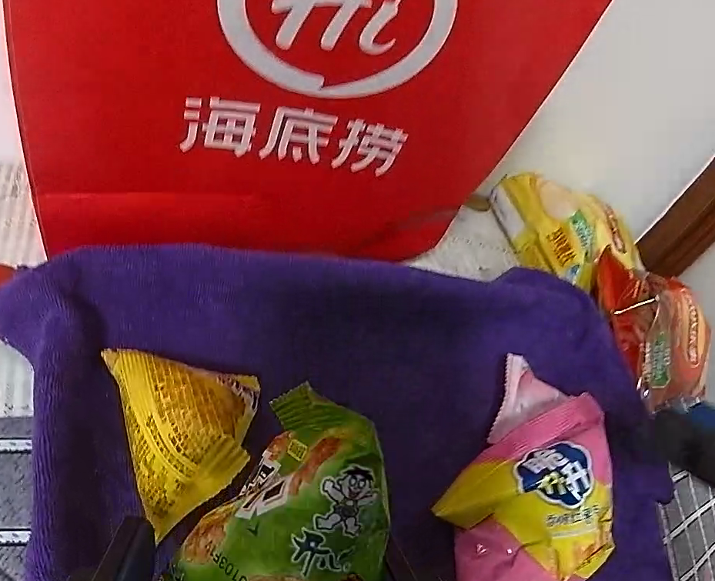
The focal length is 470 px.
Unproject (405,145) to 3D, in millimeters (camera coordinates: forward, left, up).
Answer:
(211, -24, 67)

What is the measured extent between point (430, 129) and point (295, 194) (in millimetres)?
70

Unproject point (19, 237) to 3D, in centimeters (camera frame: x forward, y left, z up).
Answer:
(21.4, 18.1, 4.0)

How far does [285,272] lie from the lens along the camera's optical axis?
21.7 cm

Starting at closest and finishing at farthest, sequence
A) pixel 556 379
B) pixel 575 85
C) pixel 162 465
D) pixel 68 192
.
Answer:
pixel 162 465, pixel 68 192, pixel 556 379, pixel 575 85

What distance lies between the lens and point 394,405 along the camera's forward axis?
0.753 ft

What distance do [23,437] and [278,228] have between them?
0.154 m

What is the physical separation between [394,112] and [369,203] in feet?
0.181

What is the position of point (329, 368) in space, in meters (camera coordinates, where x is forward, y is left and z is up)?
(0.225, 0.013, -0.037)

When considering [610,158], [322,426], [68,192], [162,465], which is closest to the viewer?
[322,426]

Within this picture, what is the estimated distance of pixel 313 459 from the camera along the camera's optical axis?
99mm

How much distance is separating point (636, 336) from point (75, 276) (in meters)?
0.352

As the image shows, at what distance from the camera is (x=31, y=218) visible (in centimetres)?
22.4

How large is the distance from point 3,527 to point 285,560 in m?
0.131

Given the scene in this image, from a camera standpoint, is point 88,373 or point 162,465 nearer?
point 162,465

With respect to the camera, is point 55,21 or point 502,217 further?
point 502,217

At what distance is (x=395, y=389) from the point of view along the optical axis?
0.770 feet

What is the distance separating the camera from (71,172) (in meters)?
0.172

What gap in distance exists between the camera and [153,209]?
0.664 feet

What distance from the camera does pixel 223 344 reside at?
0.205 metres

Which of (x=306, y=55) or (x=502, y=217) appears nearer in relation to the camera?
(x=306, y=55)

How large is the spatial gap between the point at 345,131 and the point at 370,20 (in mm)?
55

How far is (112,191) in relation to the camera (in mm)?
188
